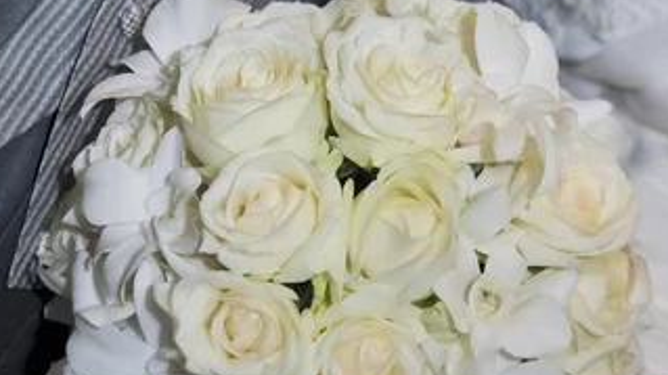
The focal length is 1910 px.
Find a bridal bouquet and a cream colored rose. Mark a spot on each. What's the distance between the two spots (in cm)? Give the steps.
Bridal bouquet: pixel (348, 288), depth ~ 71.7 cm
Cream colored rose: pixel (256, 86), depth ~ 72.5 cm
Gap across the image ~ 8.4 cm
Depth gap = 72.5 - 71.7 = 0.8 cm
Straight-line distance = sqrt(gap across the image**2 + depth gap**2) = sqrt(8.4**2 + 0.8**2) = 8.4 cm
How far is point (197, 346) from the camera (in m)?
0.694
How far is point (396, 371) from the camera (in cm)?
69.8
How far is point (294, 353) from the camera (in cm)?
69.2
